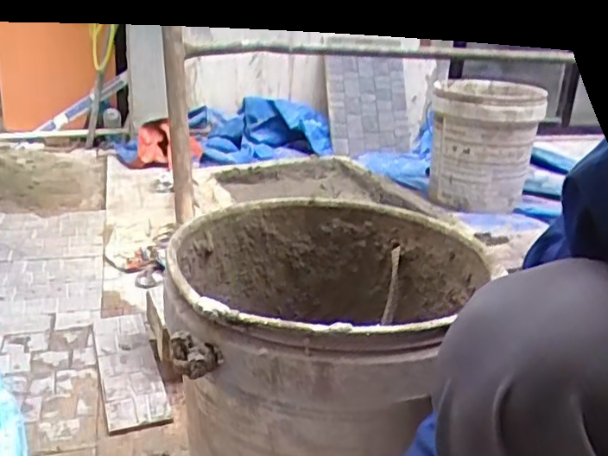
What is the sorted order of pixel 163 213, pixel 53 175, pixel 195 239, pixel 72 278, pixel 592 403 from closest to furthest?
pixel 592 403 < pixel 195 239 < pixel 72 278 < pixel 163 213 < pixel 53 175

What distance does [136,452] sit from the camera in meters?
0.763

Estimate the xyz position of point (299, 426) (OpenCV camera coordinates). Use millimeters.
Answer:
(-4, 152, 465)

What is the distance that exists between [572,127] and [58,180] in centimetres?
202.2

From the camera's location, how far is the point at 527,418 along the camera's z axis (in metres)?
0.247

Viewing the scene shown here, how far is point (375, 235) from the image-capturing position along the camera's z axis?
701 mm

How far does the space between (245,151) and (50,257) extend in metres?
0.899

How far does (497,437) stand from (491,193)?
145.2 cm

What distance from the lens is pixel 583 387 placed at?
0.237m

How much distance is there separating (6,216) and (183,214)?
1.593ft

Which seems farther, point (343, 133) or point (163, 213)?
point (343, 133)

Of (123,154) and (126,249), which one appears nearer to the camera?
(126,249)

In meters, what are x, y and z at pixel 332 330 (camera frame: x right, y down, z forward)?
(0.020, 0.072, 0.426)

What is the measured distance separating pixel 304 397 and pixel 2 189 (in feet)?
4.978

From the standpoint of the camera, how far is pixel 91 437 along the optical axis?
0.781 m

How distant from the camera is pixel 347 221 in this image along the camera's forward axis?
2.312 feet

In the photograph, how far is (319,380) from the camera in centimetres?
43.3

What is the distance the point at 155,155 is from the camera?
7.135 ft

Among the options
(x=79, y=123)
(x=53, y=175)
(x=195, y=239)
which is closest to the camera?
(x=195, y=239)

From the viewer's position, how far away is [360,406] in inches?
17.82

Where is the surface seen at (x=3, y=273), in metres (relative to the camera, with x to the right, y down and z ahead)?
(-0.592, 0.089, 1.199)

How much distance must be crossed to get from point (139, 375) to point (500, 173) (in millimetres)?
1108

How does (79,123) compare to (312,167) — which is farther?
(79,123)
